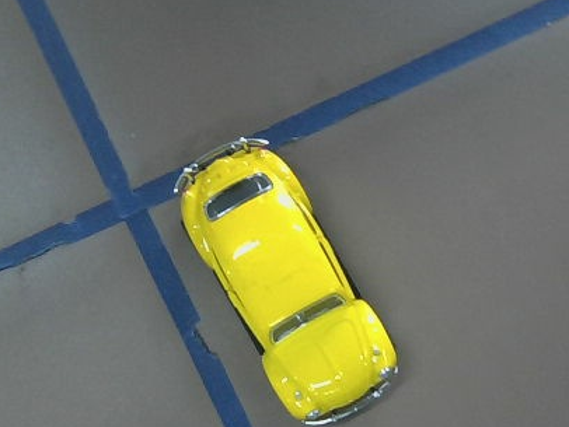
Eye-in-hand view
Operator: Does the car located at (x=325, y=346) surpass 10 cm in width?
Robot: No.
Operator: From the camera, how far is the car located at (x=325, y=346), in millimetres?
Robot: 239 mm.
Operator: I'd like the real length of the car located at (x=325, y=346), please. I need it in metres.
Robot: 0.121 m.
